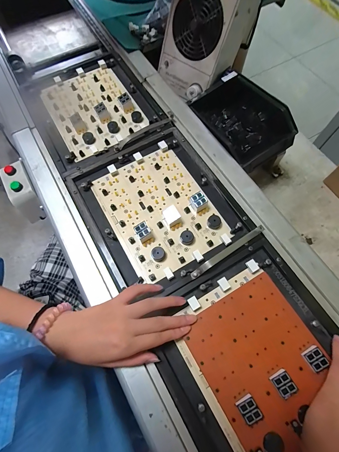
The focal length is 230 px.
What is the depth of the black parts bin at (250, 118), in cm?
48.2
